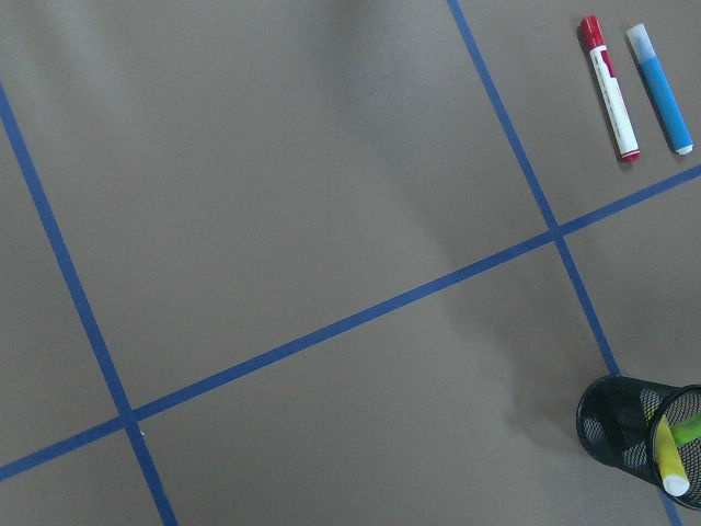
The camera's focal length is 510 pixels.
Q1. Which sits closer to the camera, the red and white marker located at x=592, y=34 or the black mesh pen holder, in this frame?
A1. The black mesh pen holder

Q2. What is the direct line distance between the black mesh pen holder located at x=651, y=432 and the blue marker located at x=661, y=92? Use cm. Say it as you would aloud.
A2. Thirty-two centimetres

